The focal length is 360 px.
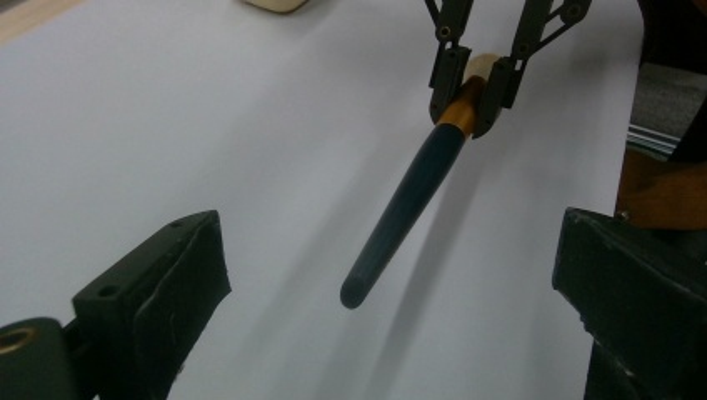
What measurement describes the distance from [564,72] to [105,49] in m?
0.392

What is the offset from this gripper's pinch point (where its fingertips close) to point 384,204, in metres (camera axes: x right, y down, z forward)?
(0.009, -0.004, 0.112)

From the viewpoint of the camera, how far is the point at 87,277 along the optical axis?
197 mm

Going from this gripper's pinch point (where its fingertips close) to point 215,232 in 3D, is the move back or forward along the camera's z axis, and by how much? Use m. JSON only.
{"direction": "back", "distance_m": 0.024}

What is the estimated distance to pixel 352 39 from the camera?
1.058ft

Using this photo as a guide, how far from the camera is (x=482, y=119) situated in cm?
18.0

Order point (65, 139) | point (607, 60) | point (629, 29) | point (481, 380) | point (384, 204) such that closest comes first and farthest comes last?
point (481, 380)
point (384, 204)
point (65, 139)
point (607, 60)
point (629, 29)

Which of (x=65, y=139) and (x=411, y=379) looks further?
(x=65, y=139)

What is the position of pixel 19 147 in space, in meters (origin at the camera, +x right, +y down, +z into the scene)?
(-0.232, -0.036, 0.250)

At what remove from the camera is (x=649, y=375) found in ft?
0.221

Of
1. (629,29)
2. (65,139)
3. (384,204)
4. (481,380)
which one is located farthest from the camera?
(629,29)

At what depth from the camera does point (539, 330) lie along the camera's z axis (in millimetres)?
181

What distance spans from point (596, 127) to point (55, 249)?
36.2 centimetres

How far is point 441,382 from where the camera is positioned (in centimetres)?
16.8

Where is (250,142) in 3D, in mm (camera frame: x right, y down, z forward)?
(-71, -40, 252)

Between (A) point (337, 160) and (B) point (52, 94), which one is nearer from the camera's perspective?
(A) point (337, 160)

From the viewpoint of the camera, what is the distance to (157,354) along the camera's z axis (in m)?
0.065

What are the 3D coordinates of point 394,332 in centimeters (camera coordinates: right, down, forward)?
(2.1, 6.7, 18.1)

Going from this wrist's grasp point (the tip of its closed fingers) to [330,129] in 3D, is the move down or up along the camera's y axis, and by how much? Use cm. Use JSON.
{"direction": "up", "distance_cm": 5.7}

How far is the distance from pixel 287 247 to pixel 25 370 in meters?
0.159

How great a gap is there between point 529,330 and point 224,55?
30.3 cm

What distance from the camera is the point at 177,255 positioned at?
7.3 cm

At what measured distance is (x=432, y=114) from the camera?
193 mm

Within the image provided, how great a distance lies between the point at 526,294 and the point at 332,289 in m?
0.103

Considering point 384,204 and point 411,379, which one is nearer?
point 411,379

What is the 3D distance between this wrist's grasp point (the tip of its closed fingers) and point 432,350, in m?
0.097

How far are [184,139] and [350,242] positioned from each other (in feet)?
0.470
